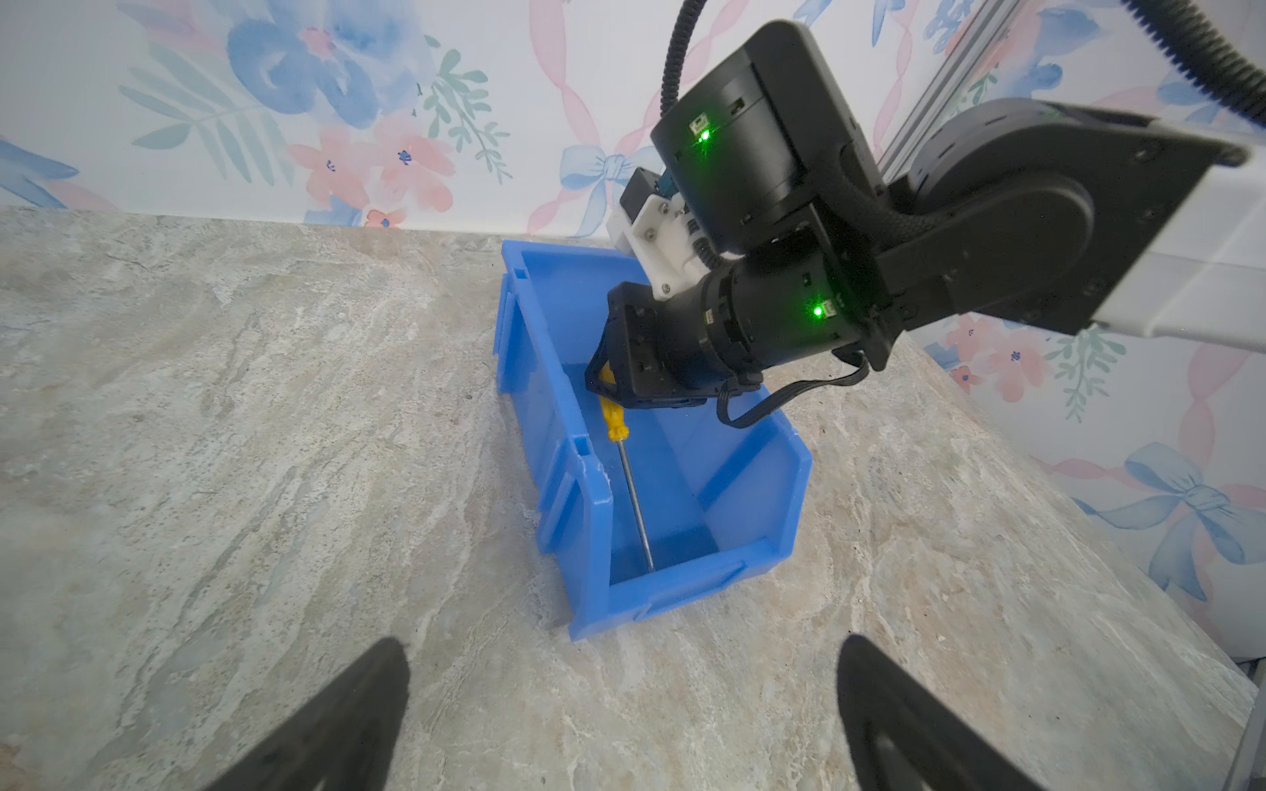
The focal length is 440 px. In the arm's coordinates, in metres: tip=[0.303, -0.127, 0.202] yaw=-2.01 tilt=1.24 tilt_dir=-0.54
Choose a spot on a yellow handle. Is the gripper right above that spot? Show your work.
Yellow handle: at (617, 438)
Going straight down, the gripper lands at: (510, 778)
Offset right in the image: about 0.044 m
Offset up in the image: about 0.189 m
Image right, in the arm's axes = (cos(yaw), sin(yaw)) = (cos(-2.01), sin(-2.01)) = (-0.425, -0.905)
Image up, in the arm's axes = (-sin(yaw), cos(yaw)) = (0.905, -0.425)
Move = offset right * image right + offset up * image up = 0.044 * (-0.425, -0.905) + 0.189 * (0.905, -0.425) = (0.152, -0.120) m
New position = tip + move = (0.303, -0.127) + (0.152, -0.120) = (0.455, -0.247) m
Distance to move = sqrt(0.152^2 + (-0.120)^2) = 0.194 m
Lined up (within 0.02 m)? 0.194 >= 0.02, so no
